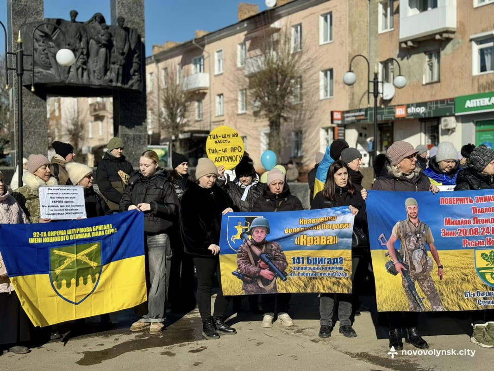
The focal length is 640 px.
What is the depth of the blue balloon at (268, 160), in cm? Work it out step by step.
Opposite edges: (268, 149), (268, 170)
Real span ~ 35.0 cm
Span in pixels = 170 - 149 = 21 px
Depth = focal length * real span / span in pixels = 640 * 35.0 / 21 = 1066.7 cm
